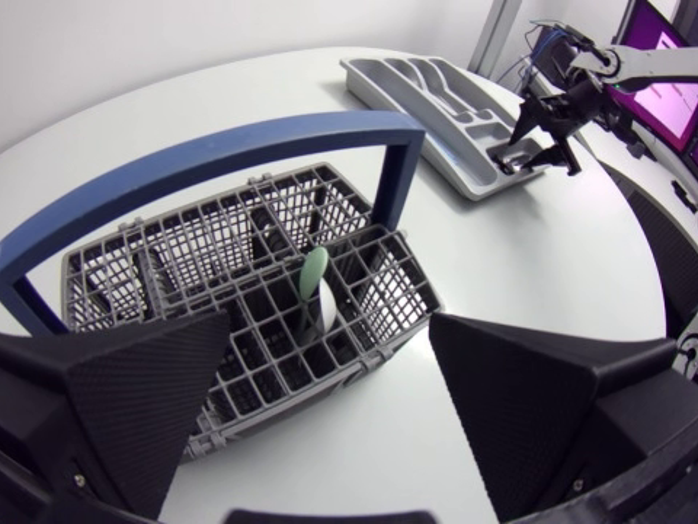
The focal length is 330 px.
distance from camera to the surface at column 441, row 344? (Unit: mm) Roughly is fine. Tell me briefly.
Roughly 105 mm from the viewpoint.
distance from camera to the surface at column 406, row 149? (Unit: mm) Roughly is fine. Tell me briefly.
Roughly 157 mm from the viewpoint.
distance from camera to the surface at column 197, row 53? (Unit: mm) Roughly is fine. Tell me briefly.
Roughly 515 mm from the viewpoint.
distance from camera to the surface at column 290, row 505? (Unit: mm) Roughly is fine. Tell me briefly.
Roughly 210 mm from the viewpoint.
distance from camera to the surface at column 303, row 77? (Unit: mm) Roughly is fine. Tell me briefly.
Roughly 567 mm from the viewpoint.
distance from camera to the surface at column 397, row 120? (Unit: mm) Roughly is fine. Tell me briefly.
Roughly 144 mm from the viewpoint.
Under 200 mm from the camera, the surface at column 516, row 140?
No
